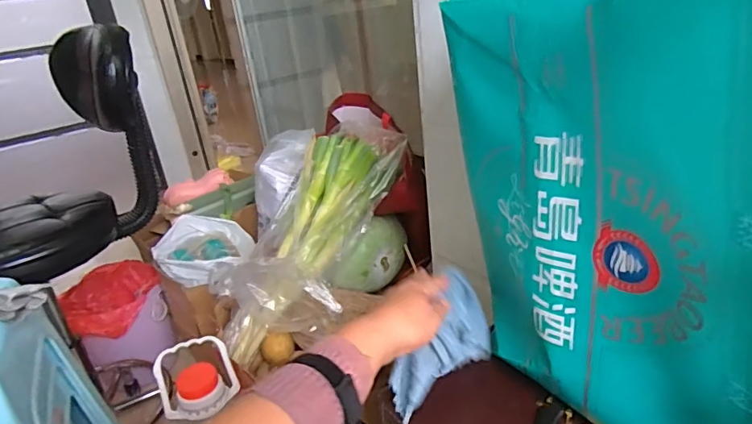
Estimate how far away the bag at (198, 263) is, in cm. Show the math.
Opposite edges: (163, 272), (236, 222)
True size ≈ 23.6 cm
Size in the image = √((236 − 163)² + (272 − 222)²) = 88 px
Focal length ≈ 500 px
Depth = focal length × true size / size in the image = 500 × 23.6 / 88 = 134.1 cm
